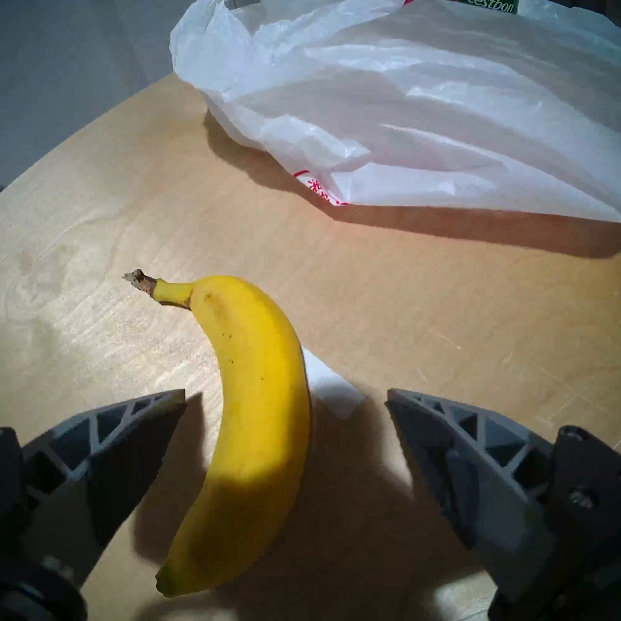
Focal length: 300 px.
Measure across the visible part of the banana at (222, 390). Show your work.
Physical span ≈ 11.4 cm
Opposite edges: (210, 276), (241, 571)
Span in pixels = √((241 - 210)² + (571 - 276)²) = 297 px
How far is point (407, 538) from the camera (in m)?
0.101
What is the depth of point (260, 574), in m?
0.102
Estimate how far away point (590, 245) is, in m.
0.145
